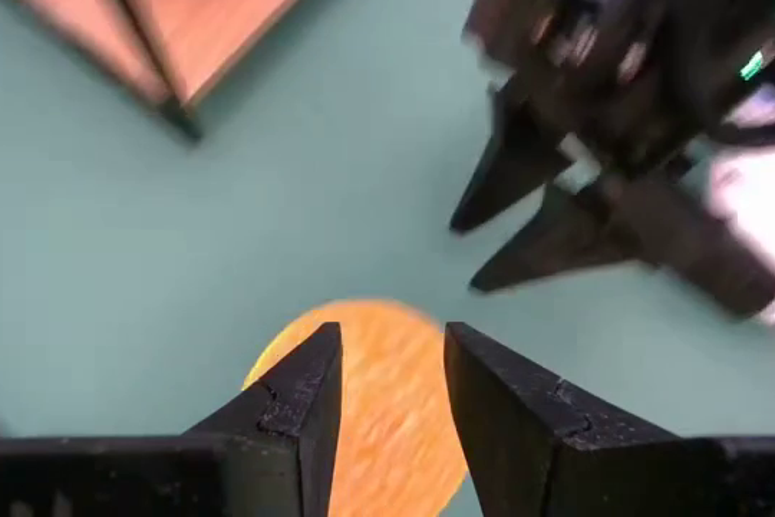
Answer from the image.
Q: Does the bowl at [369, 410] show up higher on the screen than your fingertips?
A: No.
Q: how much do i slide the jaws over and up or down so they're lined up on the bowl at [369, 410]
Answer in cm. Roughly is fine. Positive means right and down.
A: [0, 10]
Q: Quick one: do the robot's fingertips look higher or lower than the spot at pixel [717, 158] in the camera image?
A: Lower.
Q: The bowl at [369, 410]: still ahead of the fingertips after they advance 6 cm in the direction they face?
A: Yes.
